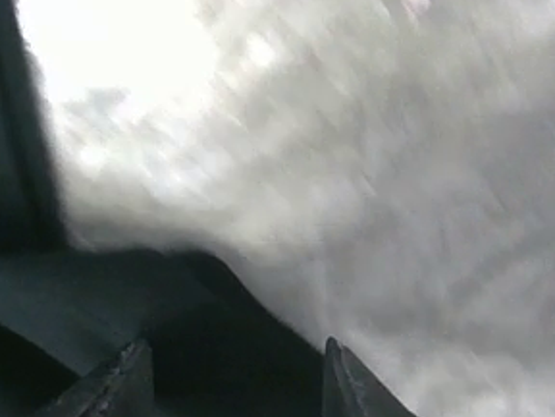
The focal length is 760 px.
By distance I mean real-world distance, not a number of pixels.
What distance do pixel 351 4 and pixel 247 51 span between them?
0.069 feet

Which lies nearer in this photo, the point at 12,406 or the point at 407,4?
the point at 407,4

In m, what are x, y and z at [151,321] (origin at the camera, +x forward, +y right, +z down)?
(0.163, -0.028, 0.025)

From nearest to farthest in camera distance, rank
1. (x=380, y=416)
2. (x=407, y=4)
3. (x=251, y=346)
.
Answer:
(x=380, y=416) < (x=407, y=4) < (x=251, y=346)

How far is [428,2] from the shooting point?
5.47 inches

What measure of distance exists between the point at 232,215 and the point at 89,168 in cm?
3.1

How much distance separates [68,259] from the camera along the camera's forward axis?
0.163 m

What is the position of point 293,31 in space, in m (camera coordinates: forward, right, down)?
(0.144, 0.003, -0.032)

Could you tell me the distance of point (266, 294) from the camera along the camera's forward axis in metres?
0.160

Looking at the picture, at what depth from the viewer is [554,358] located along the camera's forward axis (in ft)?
0.510

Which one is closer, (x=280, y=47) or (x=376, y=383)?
(x=376, y=383)

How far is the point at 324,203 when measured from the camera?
0.152 metres

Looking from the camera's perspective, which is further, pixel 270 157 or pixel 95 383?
pixel 270 157

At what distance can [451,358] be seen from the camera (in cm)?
15.8

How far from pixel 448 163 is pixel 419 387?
49 mm

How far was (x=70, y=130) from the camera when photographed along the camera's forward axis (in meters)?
0.155

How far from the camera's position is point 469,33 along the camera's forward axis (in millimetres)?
140

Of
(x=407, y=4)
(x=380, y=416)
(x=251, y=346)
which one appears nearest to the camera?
(x=380, y=416)

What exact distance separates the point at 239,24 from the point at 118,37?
2.4 centimetres

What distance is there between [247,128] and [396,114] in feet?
0.094

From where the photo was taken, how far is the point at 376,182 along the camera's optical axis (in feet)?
0.491

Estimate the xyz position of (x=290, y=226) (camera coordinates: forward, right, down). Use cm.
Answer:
(15.5, 0.2, 0.4)

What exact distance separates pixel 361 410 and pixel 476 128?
0.064m
